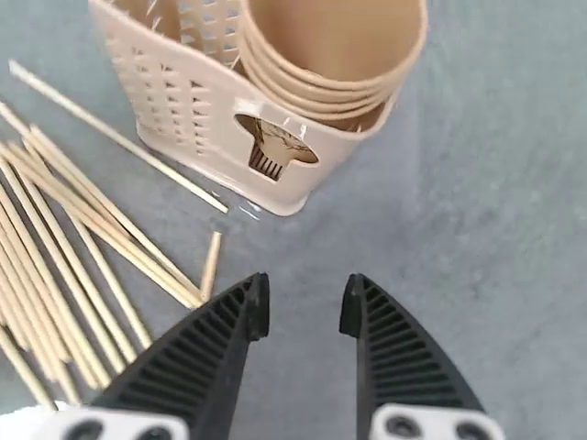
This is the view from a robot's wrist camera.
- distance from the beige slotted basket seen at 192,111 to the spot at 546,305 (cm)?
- 33.6 cm.
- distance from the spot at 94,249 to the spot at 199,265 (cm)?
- 7.3 cm.
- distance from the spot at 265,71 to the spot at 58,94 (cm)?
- 22.3 cm.
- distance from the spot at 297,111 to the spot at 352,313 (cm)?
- 9.6 cm.
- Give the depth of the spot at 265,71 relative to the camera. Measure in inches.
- 6.7 in.
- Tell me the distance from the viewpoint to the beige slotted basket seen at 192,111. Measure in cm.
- 23.1 cm.
